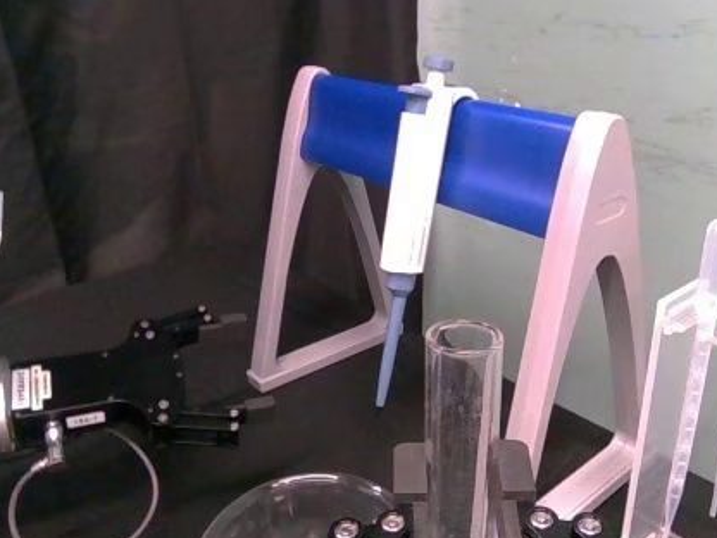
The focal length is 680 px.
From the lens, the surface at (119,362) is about 0.447 m away.
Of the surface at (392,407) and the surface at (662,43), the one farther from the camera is the surface at (662,43).
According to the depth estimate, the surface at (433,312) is 1.140 m from the camera.
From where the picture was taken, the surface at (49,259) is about 0.814 m away.
